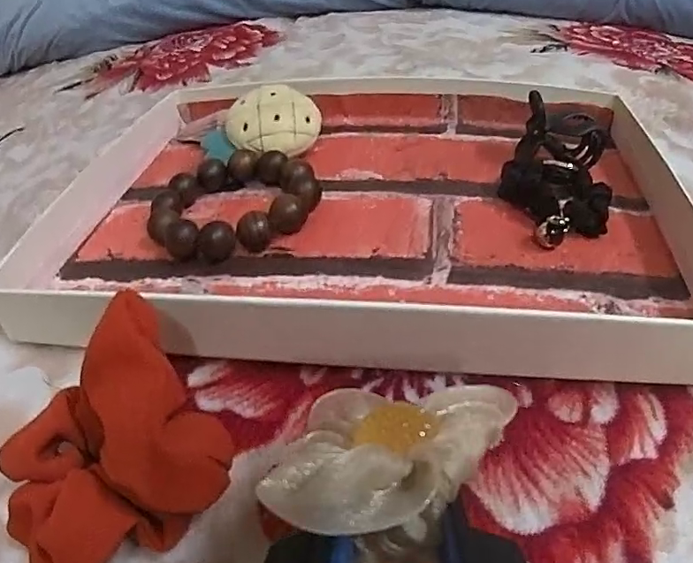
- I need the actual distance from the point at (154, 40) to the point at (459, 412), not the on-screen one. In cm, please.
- Around 82.2 cm.
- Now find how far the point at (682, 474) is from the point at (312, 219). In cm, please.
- Around 21.1 cm.
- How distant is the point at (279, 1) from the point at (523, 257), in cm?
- Around 62.5 cm.
